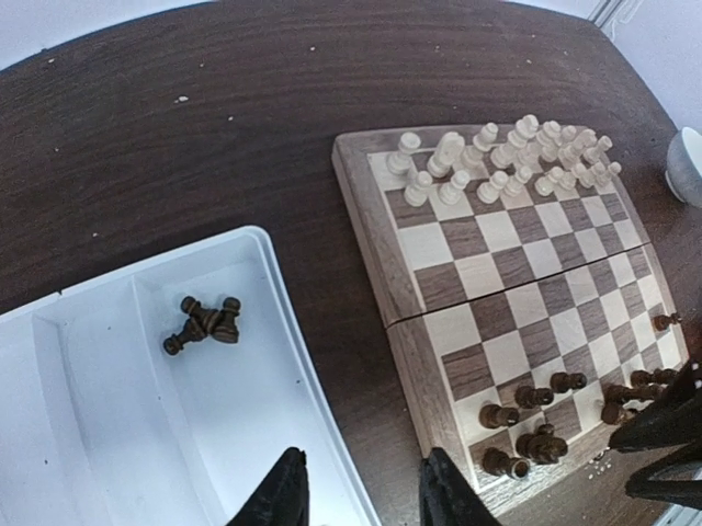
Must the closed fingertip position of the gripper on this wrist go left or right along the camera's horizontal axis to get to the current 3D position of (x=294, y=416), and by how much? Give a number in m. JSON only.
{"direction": "left", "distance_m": 0.042}

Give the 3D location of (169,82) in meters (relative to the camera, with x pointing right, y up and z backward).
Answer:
(-0.179, 0.178, -0.282)

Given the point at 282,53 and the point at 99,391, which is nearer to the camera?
the point at 99,391

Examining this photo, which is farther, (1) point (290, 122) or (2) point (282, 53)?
(2) point (282, 53)

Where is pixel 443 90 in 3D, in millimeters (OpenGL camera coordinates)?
(83, 184, -335)

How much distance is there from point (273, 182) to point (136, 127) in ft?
0.458

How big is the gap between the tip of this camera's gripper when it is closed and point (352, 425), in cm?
13.3

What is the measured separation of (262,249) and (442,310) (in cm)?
11.6

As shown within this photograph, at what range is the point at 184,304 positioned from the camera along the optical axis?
0.687 feet

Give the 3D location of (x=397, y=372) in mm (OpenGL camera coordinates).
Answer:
(24, -65, -236)

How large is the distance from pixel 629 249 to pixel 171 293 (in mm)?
381

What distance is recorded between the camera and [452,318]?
22.7 cm

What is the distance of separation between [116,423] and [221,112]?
0.253 metres

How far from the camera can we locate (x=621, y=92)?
0.434m

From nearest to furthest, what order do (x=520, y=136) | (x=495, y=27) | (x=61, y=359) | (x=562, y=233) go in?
1. (x=61, y=359)
2. (x=520, y=136)
3. (x=562, y=233)
4. (x=495, y=27)

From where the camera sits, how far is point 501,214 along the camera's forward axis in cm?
26.3

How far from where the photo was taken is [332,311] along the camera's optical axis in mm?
241

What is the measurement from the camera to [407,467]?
215 mm

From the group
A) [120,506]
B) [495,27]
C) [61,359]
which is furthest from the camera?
[495,27]

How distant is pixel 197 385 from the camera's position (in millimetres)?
206

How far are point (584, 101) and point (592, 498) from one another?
457mm

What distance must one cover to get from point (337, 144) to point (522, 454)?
24.8 cm

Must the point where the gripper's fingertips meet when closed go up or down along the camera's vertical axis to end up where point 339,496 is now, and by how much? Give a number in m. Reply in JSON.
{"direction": "down", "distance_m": 0.084}

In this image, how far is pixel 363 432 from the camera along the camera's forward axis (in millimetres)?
219

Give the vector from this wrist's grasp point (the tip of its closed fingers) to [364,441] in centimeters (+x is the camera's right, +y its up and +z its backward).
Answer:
(0.1, -5.3, -12.4)

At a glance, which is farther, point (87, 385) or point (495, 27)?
point (495, 27)

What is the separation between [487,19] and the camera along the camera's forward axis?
1.364ft
